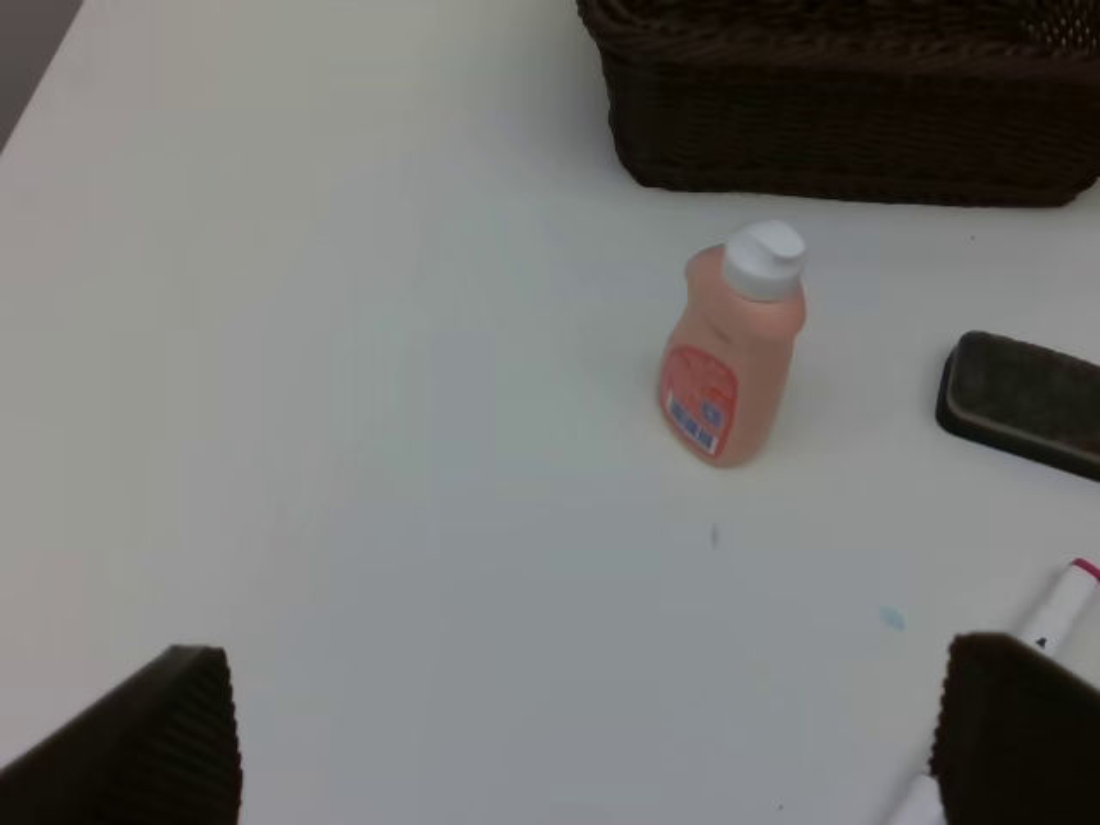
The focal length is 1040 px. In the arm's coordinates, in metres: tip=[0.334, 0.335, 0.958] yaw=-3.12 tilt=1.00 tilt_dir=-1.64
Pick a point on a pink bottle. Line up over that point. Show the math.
Pink bottle: at (734, 351)
Going straight down, the gripper lands: below the picture
Offset right in the picture: about 0.082 m
Offset up in the picture: about 0.178 m
Picture right, in the arm's axes = (cos(yaw), sin(yaw)) = (cos(-3.12), sin(-3.12)) = (-1.000, -0.022)
Picture up, in the arm's axes = (-sin(yaw), cos(yaw)) = (0.022, -1.000)
Move = offset right * picture right + offset up * picture up = 0.082 * (-1.000, -0.022) + 0.178 * (0.022, -1.000) = (-0.078, -0.180) m
Target = tip + move = (0.334, 0.335) + (-0.078, -0.180) = (0.256, 0.155) m
Distance to move = sqrt((-0.078)^2 + (-0.180)^2) = 0.196 m
Lined up already (within 0.02 m)? 0.196 >= 0.02, so no
